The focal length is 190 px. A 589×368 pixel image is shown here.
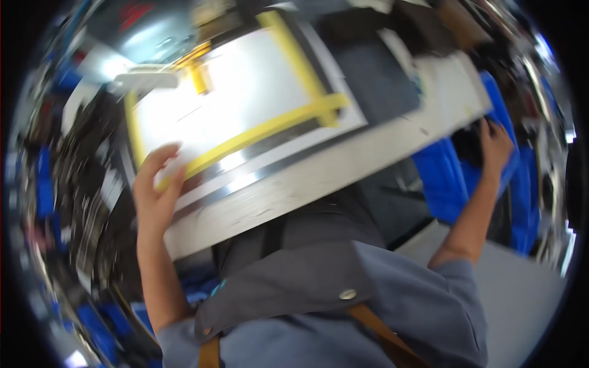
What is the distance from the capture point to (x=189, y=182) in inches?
11.26

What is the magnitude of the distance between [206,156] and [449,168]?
1.768ft

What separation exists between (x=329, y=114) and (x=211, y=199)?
0.781 ft

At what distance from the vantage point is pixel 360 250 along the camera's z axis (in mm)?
207

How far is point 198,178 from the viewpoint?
0.286 m

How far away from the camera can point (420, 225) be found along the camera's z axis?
3.390ft

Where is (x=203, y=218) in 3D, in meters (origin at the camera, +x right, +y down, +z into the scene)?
(-0.157, 0.053, 0.297)

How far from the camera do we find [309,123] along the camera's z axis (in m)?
0.280

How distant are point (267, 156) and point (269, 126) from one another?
0.048 metres

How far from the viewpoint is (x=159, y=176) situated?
25.8cm

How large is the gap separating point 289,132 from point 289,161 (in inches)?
1.81

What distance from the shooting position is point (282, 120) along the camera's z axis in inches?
10.97

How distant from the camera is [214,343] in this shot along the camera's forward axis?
0.146 metres

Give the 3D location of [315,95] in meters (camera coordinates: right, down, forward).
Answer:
(0.034, -0.147, 0.277)

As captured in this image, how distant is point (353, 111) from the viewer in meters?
0.278

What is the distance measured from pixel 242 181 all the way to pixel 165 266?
0.631 ft

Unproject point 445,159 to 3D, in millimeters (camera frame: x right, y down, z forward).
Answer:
(378, -70, 354)
